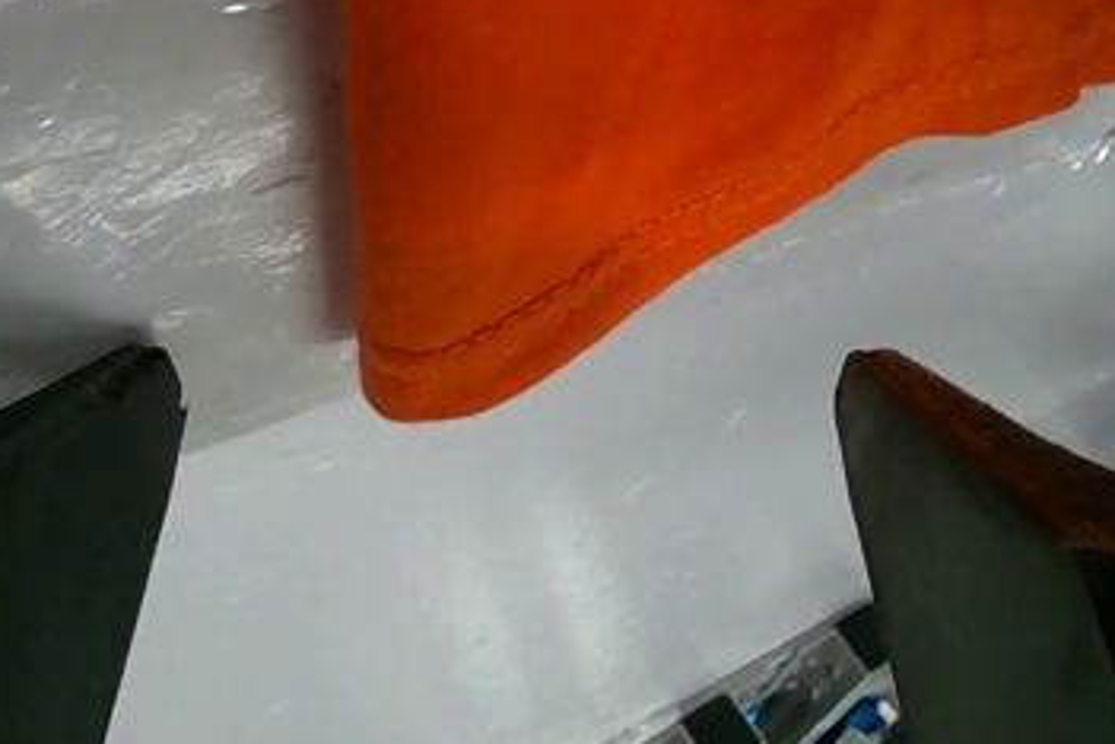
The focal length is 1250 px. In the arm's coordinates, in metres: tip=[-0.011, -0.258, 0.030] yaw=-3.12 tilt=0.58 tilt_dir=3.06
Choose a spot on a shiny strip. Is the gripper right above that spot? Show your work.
Shiny strip: pixel (4, 90)
Where the gripper would land: (466, 318)
Error right in the picture ~ -0.036 m
Error up in the picture ~ 0.050 m
Picture right, in the arm's axes = (cos(yaw), sin(yaw)) = (cos(-3.12), sin(-3.12)) = (-1.000, -0.022)
Picture up, in the arm's axes = (-sin(yaw), cos(yaw)) = (0.022, -1.000)
Move = error right * picture right + error up * picture up = -0.036 * (-1.000, -0.022) + 0.050 * (0.022, -1.000) = (0.037, -0.049) m
New position = tip + move = (-0.011, -0.258) + (0.037, -0.049) = (0.026, -0.307) m
Length of the move = sqrt(0.037**2 + (-0.049)**2) = 0.061 m
Lined up (within 0.02 m)? 0.061 >= 0.02, so no
